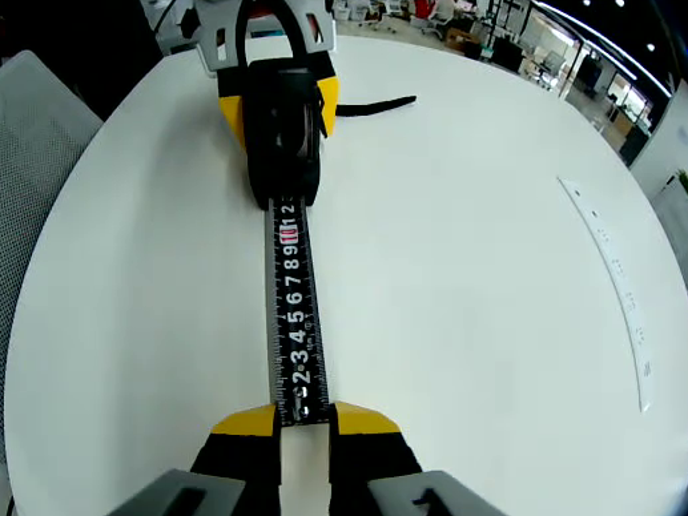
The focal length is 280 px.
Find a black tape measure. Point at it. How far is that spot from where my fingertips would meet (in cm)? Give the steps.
Where the fingertips would meet: at (317, 401), depth ≈ 12.5 cm
Black tape measure: at (301, 398), depth ≈ 11.1 cm
Ahead = object depth − fingertip depth = 11.1 − 12.5 = -1.4 cm
Right of the fingertips ≈ -0.7 cm
Down from the fingertips ≈ -0.9 cm
Distance = √(ahead² + right² + down²) = √((-1.4)² + (-0.7)² + (-0.9)²) = 1.8 cm
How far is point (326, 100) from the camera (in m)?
0.180
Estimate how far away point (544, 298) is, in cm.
15.4
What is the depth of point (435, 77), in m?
0.329
